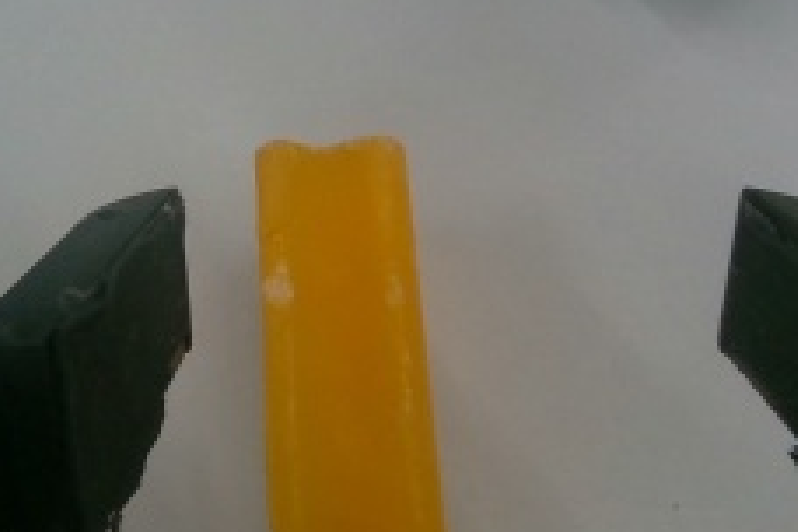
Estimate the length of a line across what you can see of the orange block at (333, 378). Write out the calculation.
True size ≈ 2.8 cm
Opposite edges: (264, 384), (428, 371)
Size in the image = √((428 − 264)² + (384 − 371)²) = 165 px
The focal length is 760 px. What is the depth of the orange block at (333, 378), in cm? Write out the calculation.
Depth = focal length × true size ÷ size in the image = 760 × 2.8 ÷ 165 = 12.9 cm
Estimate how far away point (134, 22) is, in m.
0.226
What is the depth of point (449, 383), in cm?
19.2
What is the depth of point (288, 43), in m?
0.224
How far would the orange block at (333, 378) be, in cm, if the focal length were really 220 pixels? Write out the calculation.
Depth = focal length × true size ÷ size in the image = 220 × 2.8 ÷ 165 = 3.7 cm
